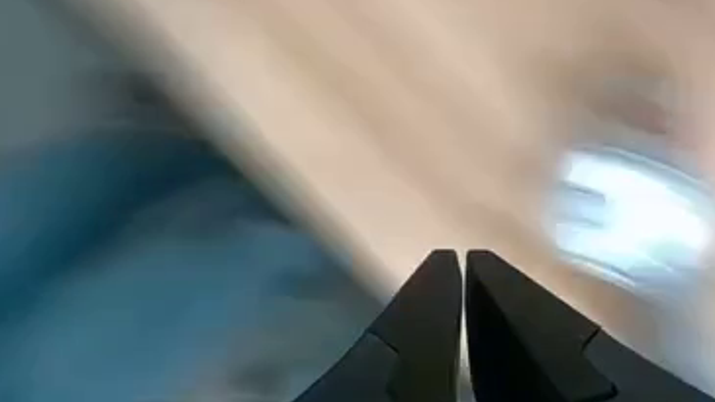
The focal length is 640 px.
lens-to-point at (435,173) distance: 0.397 m
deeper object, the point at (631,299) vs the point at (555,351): the point at (631,299)
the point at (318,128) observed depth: 0.420 m
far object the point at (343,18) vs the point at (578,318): the point at (343,18)
